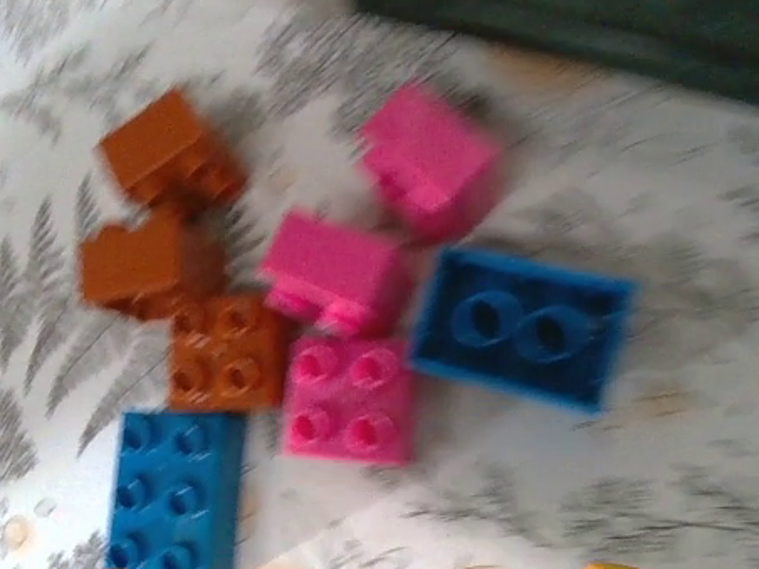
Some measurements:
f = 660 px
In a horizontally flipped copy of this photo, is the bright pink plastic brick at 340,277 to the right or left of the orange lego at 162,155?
left
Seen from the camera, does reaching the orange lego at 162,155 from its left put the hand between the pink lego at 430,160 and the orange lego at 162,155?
no
